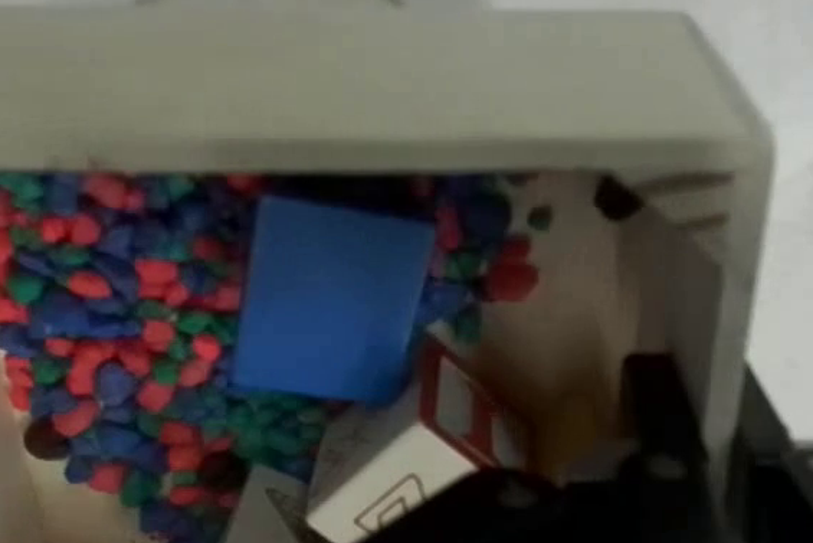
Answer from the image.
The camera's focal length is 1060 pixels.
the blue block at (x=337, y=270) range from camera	20.0 centimeters
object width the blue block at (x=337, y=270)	3.3 centimeters
